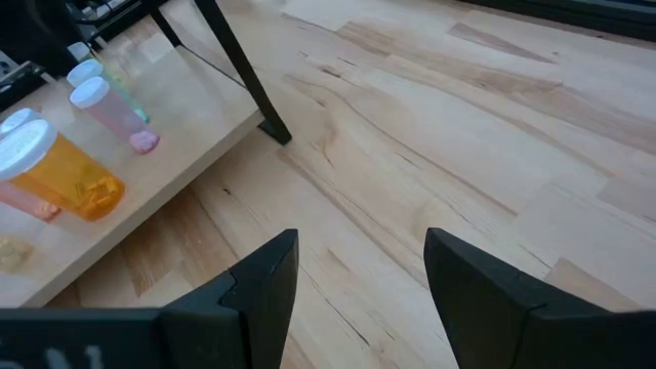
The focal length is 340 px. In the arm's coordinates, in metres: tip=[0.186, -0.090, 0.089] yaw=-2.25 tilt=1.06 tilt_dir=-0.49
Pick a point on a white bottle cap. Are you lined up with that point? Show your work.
White bottle cap: at (92, 90)
Where the gripper would land if it went straight down: (407, 327)
Gap right in the image ~ -0.184 m
Gap up in the image ~ 0.147 m
Image right, in the arm's axes = (cos(yaw), sin(yaw)) = (cos(-2.25), sin(-2.25)) = (-0.628, -0.778)
Image up, in the arm's axes = (-sin(yaw), cos(yaw)) = (0.778, -0.628)
Move = gap right * image right + gap up * image up = -0.184 * (-0.628, -0.778) + 0.147 * (0.778, -0.628) = (0.230, 0.051) m
New position = tip + move = (0.186, -0.090) + (0.230, 0.051) = (0.416, -0.039) m
Distance to move = sqrt(0.230**2 + 0.051**2) = 0.236 m
Lined up (within 0.02 m)? 0.236 >= 0.02, so no
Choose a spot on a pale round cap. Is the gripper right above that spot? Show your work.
Pale round cap: at (89, 68)
Where the gripper would land if it went straight down: (407, 327)
Gap right in the image ~ -0.203 m
Gap up in the image ~ 0.179 m
Image right, in the arm's axes = (cos(yaw), sin(yaw)) = (cos(-2.25), sin(-2.25)) = (-0.628, -0.778)
Image up, in the arm's axes = (-sin(yaw), cos(yaw)) = (0.778, -0.628)
Move = gap right * image right + gap up * image up = -0.203 * (-0.628, -0.778) + 0.179 * (0.778, -0.628) = (0.267, 0.046) m
New position = tip + move = (0.186, -0.090) + (0.267, 0.046) = (0.453, -0.044) m
Distance to move = sqrt(0.267**2 + 0.046**2) = 0.271 m
Lined up (within 0.02 m)? 0.271 >= 0.02, so no
